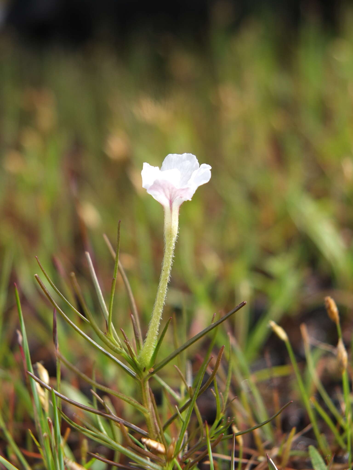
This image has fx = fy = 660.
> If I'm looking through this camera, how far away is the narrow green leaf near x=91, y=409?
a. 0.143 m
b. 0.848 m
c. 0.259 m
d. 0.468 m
a. 0.143 m
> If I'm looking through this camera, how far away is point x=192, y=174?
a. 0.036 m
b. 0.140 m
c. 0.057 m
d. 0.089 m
b. 0.140 m
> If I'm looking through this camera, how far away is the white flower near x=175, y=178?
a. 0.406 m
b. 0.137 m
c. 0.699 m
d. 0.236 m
b. 0.137 m
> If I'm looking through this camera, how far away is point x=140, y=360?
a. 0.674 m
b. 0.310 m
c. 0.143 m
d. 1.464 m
c. 0.143 m
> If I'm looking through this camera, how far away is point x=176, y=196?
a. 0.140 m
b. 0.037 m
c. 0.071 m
a. 0.140 m
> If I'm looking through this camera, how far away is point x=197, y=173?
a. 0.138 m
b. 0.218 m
a. 0.138 m
